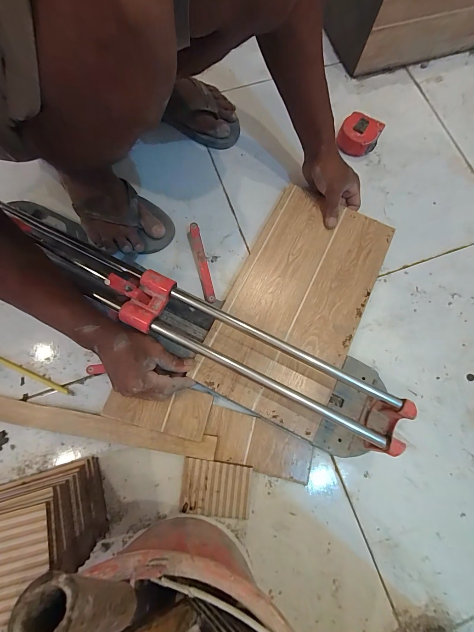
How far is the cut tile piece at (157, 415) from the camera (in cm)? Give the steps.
Edge pixels: (109, 393), (208, 419)
Real size ≈ 15.6 cm
Apparent size = sqrt((208 - 109)^2 + (419 - 393)^2) = 102 px
Focal length ≈ 280 px
Depth = focal length * real size / apparent size = 280 * 15.6 / 102 = 42.8 cm
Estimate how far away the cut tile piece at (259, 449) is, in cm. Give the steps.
Edge pixels: (205, 430), (311, 461)
Real size ≈ 16.9 cm
Apparent size = sqrt((311 - 205)^2 + (461 - 430)^2) = 110 px
Depth = focal length * real size / apparent size = 280 * 16.9 / 110 = 43.0 cm
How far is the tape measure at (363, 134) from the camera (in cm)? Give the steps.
Edge pixels: (368, 116), (349, 155)
Real size ≈ 8.9 cm
Apparent size = sqrt((368 - 349)^2 + (155 - 116)^2) = 43 px
Depth = focal length * real size / apparent size = 280 * 8.9 / 43 = 58.0 cm
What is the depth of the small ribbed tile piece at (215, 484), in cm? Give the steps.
Edge pixels: (181, 485), (249, 494)
Real size ≈ 10.1 cm
Apparent size = sqrt((249 - 181)^2 + (494 - 485)^2) = 69 px
Depth = focal length * real size / apparent size = 280 * 10.1 / 69 = 41.0 cm
